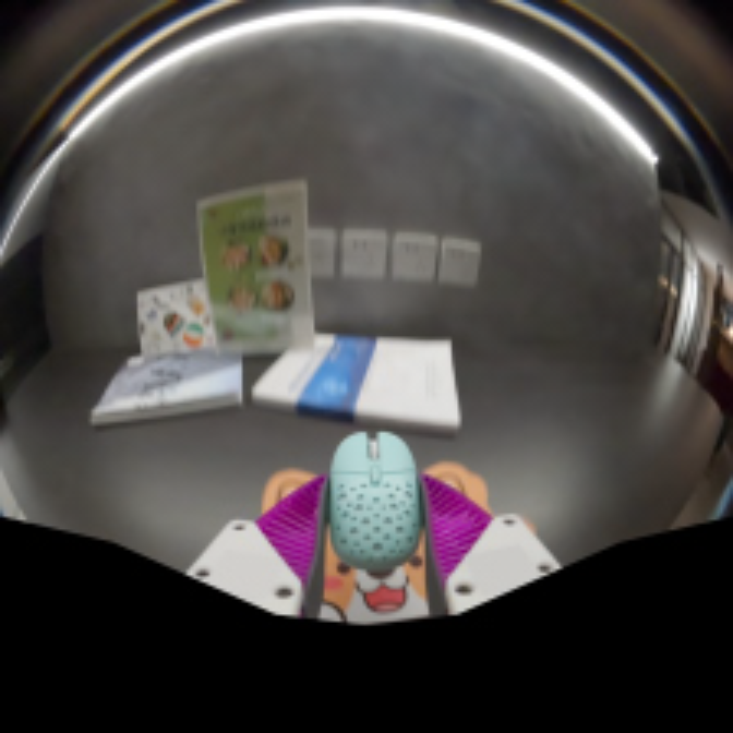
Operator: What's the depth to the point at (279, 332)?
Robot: 52.7 centimeters
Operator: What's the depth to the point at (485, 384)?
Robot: 48.9 centimeters
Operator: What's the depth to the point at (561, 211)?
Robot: 50.4 centimeters
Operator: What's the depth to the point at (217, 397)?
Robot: 38.5 centimeters
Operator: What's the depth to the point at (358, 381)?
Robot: 43.9 centimeters
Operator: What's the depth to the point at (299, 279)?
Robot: 48.4 centimeters
